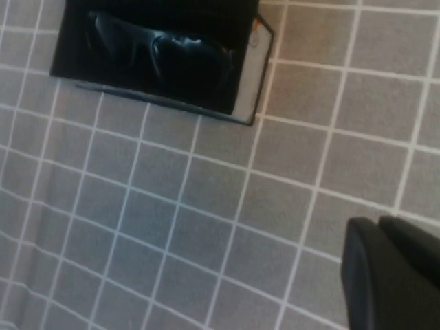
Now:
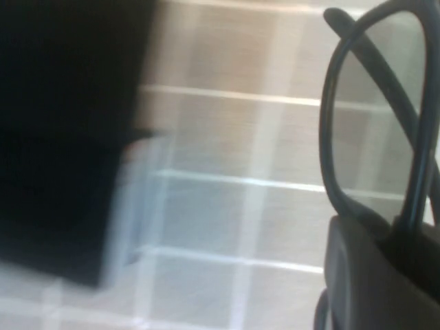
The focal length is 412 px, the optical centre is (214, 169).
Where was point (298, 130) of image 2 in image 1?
[386, 29]
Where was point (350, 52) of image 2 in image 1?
out of view
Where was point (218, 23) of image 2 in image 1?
out of view
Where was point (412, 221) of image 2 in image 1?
on the gripper
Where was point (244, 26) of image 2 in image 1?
out of view
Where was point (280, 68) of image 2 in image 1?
out of view
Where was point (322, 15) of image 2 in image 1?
out of view
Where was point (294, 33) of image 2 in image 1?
out of view
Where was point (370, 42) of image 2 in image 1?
out of view
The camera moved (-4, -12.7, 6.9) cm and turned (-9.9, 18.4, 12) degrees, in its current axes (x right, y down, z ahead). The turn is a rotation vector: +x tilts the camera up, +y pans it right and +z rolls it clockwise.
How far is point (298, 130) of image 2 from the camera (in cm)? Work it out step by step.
Match in image 1: (386, 29)
Lens distortion: small
Without the rotation = (386, 29) rotated by (9.9, -18.4, -12) degrees = (213, -64)
Disparity in y = -64 - 130 = -194 px
Pixels from centre = -64 - 169 = -233 px
Depth = (focal length * move down - pixels from centre * move ahead) / disparity = (412 * (-12.7) - (-233) * 6.9) / (-194) = (-5232.4 - (-1607.7)) / (-194) = -3624.7 / (-194) = 18.7 cm
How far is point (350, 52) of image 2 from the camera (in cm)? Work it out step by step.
Match in image 1: out of view, so can't triangulate
Depth ≈ 18.2 cm
